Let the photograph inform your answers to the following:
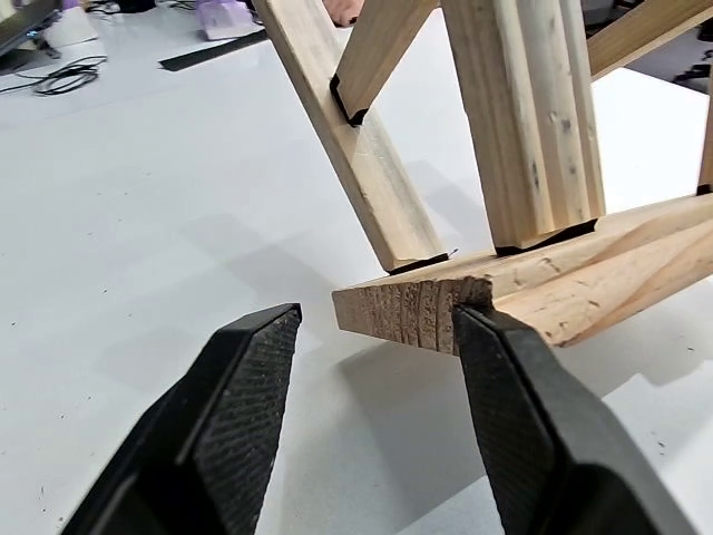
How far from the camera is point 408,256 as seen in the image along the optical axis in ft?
0.56

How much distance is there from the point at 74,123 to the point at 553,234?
0.52 m

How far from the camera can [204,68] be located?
1.622 feet

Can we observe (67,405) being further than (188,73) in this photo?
No

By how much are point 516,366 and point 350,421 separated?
150 mm

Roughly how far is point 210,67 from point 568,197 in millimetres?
574

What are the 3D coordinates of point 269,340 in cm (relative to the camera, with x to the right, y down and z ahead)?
(-2.3, 1.2, 7.9)

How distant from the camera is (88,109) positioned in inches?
16.20

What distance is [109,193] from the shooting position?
31.4cm

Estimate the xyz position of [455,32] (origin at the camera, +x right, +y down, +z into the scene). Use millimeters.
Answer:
(28, -82, 108)

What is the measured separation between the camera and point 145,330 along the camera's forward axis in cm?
22.6

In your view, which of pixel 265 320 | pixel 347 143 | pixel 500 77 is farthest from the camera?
pixel 347 143

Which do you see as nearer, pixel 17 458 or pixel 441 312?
pixel 441 312

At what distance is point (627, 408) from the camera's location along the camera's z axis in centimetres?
20.2

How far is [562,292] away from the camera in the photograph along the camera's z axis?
3.50 inches

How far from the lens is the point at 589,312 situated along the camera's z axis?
89 millimetres

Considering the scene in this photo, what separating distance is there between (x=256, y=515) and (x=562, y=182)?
0.12m

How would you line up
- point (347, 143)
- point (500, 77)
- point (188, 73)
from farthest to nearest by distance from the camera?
point (188, 73)
point (347, 143)
point (500, 77)

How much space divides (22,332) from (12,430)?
2.78 inches

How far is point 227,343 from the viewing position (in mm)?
69

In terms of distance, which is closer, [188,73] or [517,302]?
[517,302]

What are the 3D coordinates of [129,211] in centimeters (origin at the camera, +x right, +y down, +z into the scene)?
(-21.1, -7.0, 30.1)

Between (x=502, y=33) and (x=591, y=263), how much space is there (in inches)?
2.83
